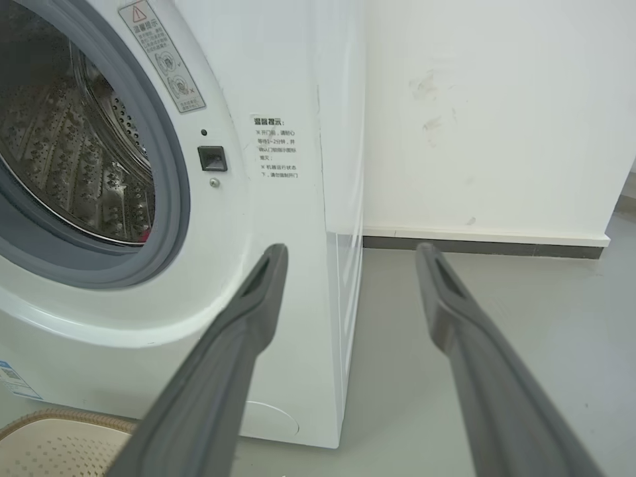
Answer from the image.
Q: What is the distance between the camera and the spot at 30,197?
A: 485 mm
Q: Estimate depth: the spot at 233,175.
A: 298 mm
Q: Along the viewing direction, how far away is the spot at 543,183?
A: 792 mm
